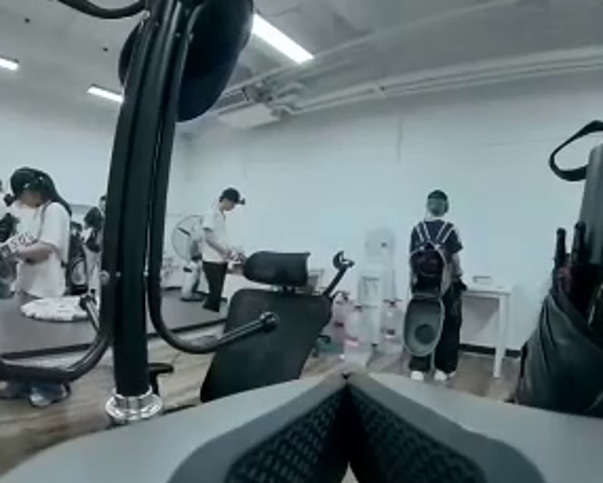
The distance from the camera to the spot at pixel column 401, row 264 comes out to 11 ft.
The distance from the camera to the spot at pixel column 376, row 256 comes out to 12 ft.
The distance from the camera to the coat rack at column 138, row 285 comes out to 1 ft.
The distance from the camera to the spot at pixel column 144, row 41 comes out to 1 ft.
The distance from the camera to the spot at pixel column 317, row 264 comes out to 13 ft.
